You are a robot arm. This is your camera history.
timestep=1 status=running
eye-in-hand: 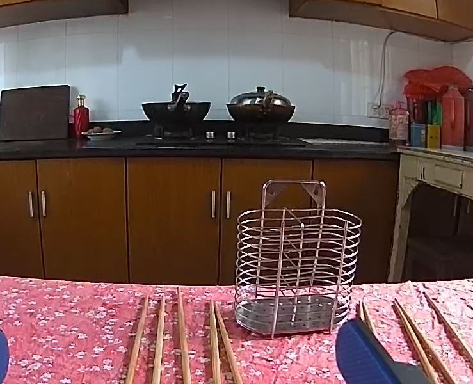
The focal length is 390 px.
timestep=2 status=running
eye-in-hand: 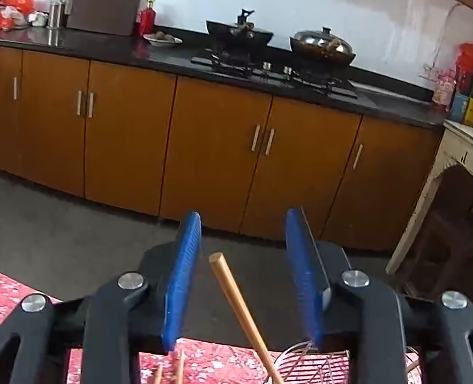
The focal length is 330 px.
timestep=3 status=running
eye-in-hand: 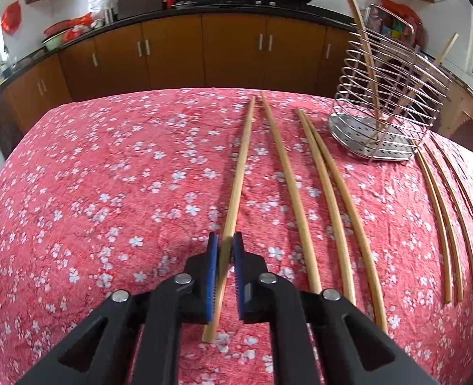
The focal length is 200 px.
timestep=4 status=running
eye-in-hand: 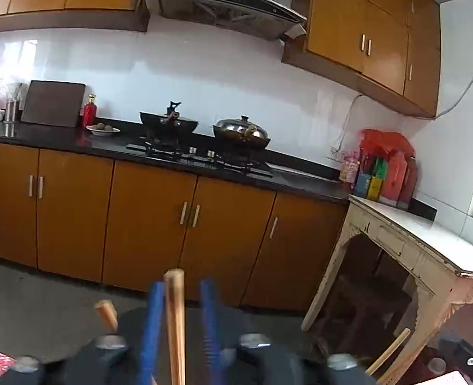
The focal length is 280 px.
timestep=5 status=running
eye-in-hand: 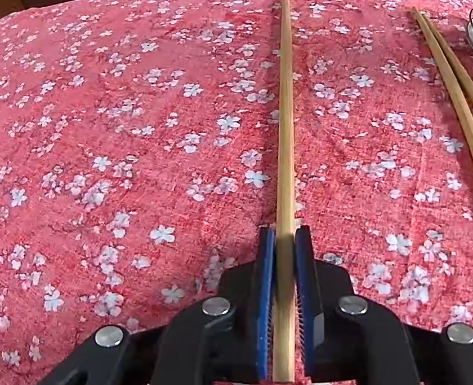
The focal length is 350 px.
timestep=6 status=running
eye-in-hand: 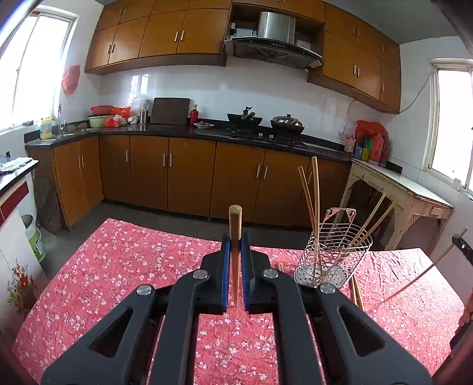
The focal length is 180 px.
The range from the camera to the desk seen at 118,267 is 30 cm.
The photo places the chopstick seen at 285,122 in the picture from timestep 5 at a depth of 16 cm.
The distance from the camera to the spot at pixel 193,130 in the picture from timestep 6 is 146 cm.
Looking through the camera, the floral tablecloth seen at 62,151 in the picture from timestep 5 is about 18 cm away.
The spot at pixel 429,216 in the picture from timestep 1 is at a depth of 168 cm.
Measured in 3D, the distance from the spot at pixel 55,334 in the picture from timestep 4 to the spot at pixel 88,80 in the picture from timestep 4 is 149 cm.
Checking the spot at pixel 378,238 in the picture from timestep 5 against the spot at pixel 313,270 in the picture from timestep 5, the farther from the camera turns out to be the spot at pixel 378,238 in the picture from timestep 5.
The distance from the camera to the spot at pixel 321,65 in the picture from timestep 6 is 123 cm.
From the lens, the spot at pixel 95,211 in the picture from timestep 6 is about 135 cm away.
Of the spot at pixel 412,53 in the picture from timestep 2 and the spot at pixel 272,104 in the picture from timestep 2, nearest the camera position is the spot at pixel 272,104 in the picture from timestep 2.
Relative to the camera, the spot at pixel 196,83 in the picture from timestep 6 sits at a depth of 164 cm.
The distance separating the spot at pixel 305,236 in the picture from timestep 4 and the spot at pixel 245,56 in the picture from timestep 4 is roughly 115 cm.
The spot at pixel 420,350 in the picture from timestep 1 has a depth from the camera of 39 cm.
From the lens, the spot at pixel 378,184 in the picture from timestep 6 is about 96 cm away.
